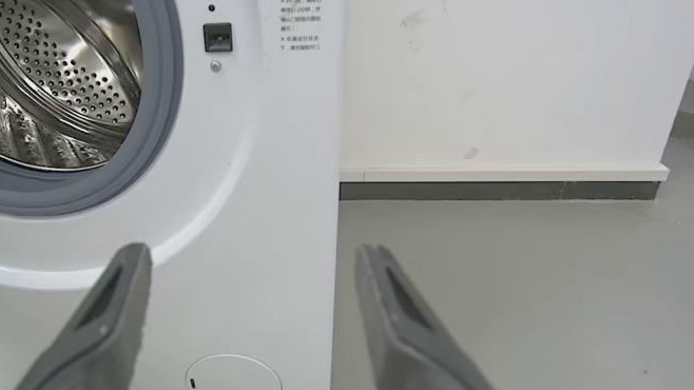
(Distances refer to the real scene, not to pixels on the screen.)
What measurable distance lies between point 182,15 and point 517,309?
0.70 metres

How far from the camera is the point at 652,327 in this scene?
0.87 metres

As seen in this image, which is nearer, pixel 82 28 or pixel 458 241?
pixel 82 28

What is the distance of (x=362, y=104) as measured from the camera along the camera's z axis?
105.9cm

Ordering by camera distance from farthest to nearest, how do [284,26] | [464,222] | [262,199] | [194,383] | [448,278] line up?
[464,222]
[448,278]
[194,383]
[262,199]
[284,26]

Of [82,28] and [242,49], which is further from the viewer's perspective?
[82,28]

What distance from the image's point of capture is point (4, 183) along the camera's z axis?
47.7 centimetres

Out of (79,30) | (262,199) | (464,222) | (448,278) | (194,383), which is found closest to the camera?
(262,199)

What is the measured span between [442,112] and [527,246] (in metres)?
0.30

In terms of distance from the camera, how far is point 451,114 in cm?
108.0

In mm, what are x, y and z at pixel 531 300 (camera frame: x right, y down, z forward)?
(290, 172, 900)

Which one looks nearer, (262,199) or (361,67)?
(262,199)

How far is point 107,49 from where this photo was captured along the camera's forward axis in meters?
0.77

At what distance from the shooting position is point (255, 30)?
403mm

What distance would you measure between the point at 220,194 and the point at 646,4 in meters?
0.89

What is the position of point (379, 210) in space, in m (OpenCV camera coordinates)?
(0.062, 0.032, 1.123)

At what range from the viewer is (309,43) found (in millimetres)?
401

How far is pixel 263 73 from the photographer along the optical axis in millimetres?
411

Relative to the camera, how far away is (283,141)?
0.44 m

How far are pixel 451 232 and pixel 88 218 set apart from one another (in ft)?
2.42

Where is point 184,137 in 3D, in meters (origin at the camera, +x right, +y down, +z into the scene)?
(-0.145, -0.052, 0.451)

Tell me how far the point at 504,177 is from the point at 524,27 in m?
0.29

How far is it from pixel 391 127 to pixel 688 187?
66.4 cm
